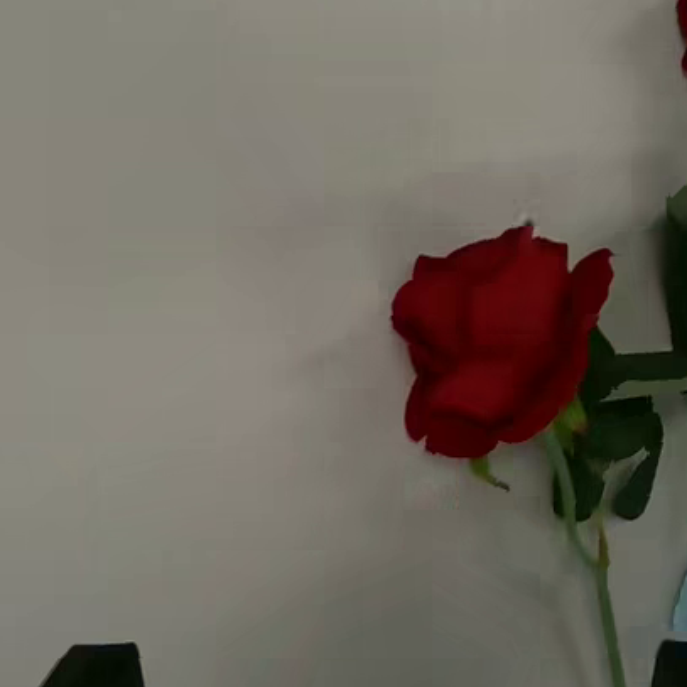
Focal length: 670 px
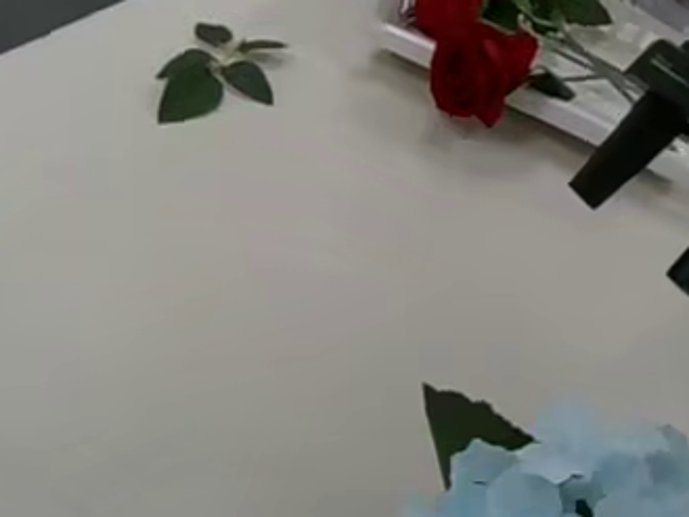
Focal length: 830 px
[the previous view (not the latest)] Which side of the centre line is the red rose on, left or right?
right
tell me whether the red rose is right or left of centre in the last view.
right
